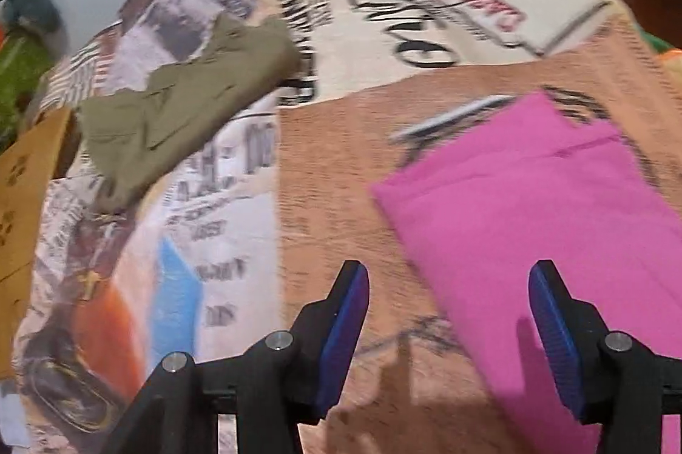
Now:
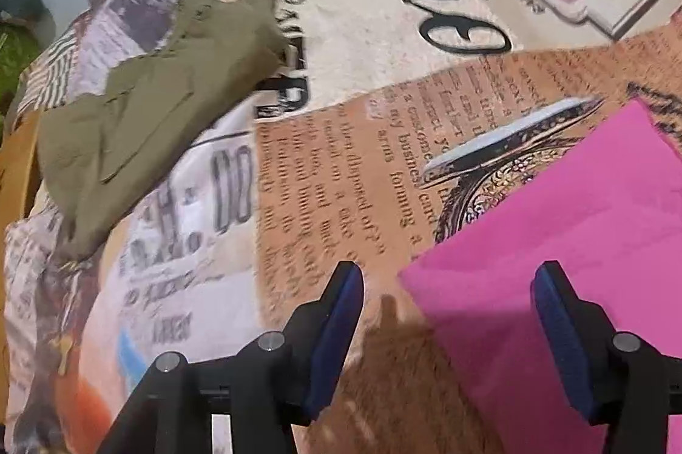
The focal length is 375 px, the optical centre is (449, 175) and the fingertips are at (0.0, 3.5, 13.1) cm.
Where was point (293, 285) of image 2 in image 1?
[300, 199]
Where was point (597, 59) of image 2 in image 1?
[524, 70]
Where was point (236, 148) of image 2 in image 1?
[263, 123]
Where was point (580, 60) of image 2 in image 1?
[510, 71]
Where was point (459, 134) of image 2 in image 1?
[416, 117]
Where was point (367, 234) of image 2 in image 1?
[352, 172]
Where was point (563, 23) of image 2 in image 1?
[501, 47]
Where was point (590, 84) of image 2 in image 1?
[515, 86]
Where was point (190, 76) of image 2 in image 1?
[227, 77]
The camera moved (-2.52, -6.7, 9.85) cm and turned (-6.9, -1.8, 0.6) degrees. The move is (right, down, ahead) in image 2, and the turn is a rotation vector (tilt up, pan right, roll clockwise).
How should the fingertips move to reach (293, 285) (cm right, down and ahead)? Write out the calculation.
In image 1: (300, 199)
Lens distortion: noticeable, but triangulation still works here
Corrected for the turn = (300, 199) rotated by (6.9, 1.8, -0.6) degrees = (314, 155)
Disparity in y = 155 − 285 = -130 px
Pixels from centre = 155 − 175 = -20 px
Depth = (focal length × move down − pixels from centre × move ahead) / disparity = (375 × (-6.7) − (-20) × 9.85) / (-130) = (-2512.5 − (-197)) / (-130) = -2315.5 / (-130) = 17.8 cm
Right of the camera ≈ -8.1 cm
Down from the camera ≈ 5.7 cm
From the fingertips = (right, down, depth) − fingertips = (-8.1, 5.7, 17.8) − (0.0, 3.5, 13.1) = (-8.1, 2.2, 4.7) cm
Between the fingers? no
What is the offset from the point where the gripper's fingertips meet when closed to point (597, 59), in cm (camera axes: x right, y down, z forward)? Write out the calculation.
In image 1: (524, 70)
Lens distortion: too large to triangulate
Depth ≈ 26.0 cm
Right of the camera ≈ 11.3 cm
Down from the camera ≈ -8.8 cm
From the fingertips = (right, down, depth) − fingertips = (11.3, -8.8, 26.0) − (0.0, 3.5, 13.1) = (11.3, -12.3, 12.9) cm
Between the fingers? no
